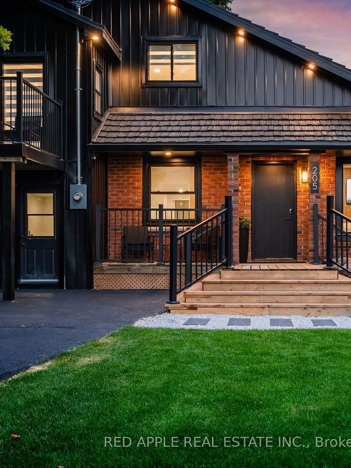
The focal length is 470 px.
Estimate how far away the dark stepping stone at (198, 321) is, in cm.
635.2
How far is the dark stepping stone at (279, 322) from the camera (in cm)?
636.3
